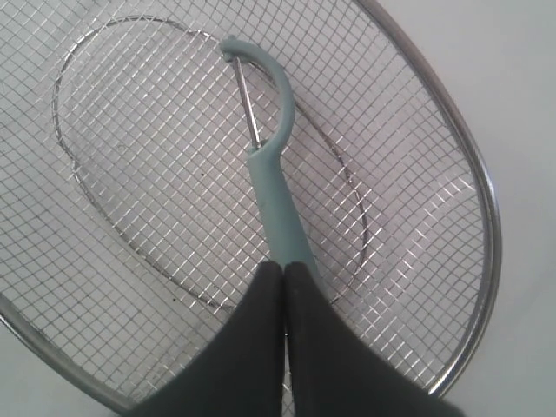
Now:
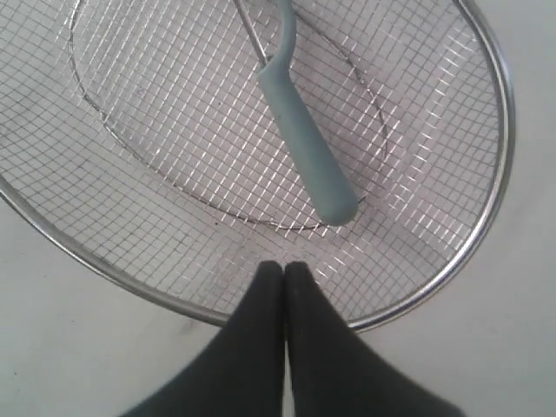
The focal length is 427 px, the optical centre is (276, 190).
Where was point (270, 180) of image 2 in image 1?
[241, 263]
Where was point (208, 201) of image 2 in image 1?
[171, 275]
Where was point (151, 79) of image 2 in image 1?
[136, 137]
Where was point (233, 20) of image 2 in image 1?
[232, 97]
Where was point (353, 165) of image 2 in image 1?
[329, 264]
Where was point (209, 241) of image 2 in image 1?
[163, 322]
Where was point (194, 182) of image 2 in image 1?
[159, 252]
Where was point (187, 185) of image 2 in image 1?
[151, 254]
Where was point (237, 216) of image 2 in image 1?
[199, 297]
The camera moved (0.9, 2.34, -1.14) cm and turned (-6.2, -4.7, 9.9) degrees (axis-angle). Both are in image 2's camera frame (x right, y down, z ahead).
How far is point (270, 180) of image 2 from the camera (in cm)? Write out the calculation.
Match in image 1: (241, 263)
Lens distortion: small
Corrected for the turn = (241, 263) rotated by (6.2, 4.7, -9.9) degrees = (285, 218)
Disparity in y = 218 - 180 = 38 px
Pixels from centre = 218 - 190 = 28 px
Depth = (focal length * move down - pixels from centre * move ahead) / disparity = (427 * 2.34 - 28 * (-1.14)) / 38 = (999.18 - (-31.92)) / 38 = 1031.1 / 38 = 27.1 cm
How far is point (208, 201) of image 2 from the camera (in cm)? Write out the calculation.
Match in image 1: (171, 275)
Lens distortion: small
Corrected for the turn = (171, 275) rotated by (6.2, 4.7, -9.9) degrees = (220, 240)
Disparity in y = 240 - 201 = 39 px
Pixels from centre = 240 - 190 = 50 px
Depth = (focal length * move down - pixels from centre * move ahead) / disparity = (427 * 2.34 - 50 * (-1.14)) / 39 = (999.18 - (-57)) / 39 = 1056.18 / 39 = 27.1 cm
